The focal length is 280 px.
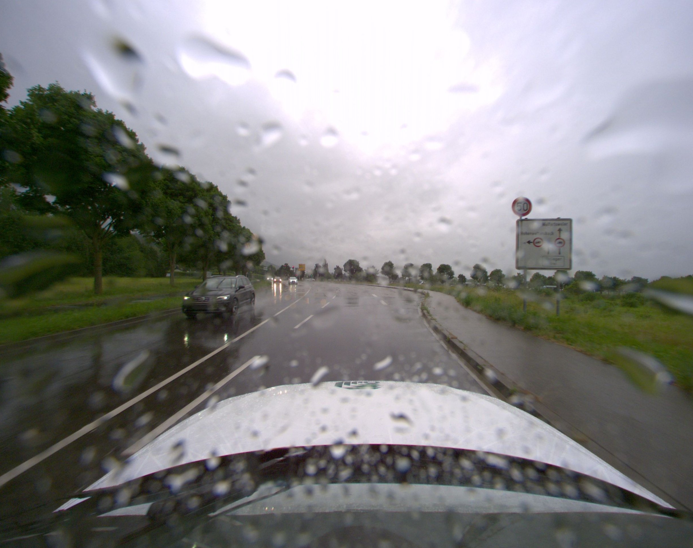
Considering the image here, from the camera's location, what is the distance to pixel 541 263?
8.05 metres

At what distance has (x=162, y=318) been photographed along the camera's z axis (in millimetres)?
12038

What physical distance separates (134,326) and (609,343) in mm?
13578

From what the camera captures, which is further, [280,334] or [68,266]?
[68,266]

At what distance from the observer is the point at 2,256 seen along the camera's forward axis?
40.2 m

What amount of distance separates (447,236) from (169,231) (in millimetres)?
27356

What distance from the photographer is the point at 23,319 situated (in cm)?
794

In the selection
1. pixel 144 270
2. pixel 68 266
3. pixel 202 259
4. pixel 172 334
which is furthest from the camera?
pixel 144 270

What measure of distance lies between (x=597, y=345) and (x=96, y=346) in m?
12.8

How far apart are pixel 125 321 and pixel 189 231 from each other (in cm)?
2094

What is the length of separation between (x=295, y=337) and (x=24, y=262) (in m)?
58.5

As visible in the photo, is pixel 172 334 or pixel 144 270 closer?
pixel 172 334

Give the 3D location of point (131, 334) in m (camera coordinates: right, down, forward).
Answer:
(-7.68, 2.15, 10.03)

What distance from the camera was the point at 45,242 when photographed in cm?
4840

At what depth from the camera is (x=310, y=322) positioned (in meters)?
9.41

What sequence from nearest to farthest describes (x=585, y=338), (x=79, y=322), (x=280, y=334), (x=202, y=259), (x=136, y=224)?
1. (x=585, y=338)
2. (x=280, y=334)
3. (x=79, y=322)
4. (x=136, y=224)
5. (x=202, y=259)

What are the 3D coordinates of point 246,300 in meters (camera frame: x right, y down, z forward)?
(-4.48, 1.20, 12.52)

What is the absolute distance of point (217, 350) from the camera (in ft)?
19.4

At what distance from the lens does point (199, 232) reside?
29.7 m

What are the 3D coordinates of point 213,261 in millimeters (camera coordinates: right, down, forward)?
(-18620, -1694, 39231)

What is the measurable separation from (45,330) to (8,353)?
0.98 metres

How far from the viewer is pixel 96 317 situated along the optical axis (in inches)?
346
